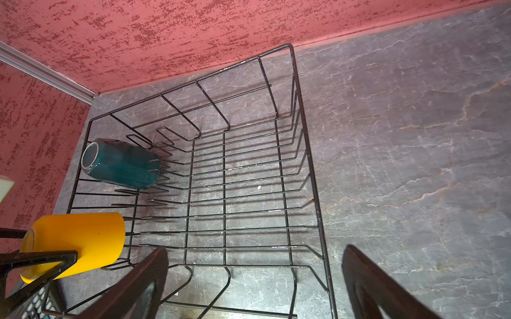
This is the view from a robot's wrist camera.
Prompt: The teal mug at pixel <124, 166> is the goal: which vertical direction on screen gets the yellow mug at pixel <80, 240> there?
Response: Up

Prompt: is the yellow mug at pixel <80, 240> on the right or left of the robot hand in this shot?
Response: Left

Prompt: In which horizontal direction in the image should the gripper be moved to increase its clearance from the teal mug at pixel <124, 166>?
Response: Right

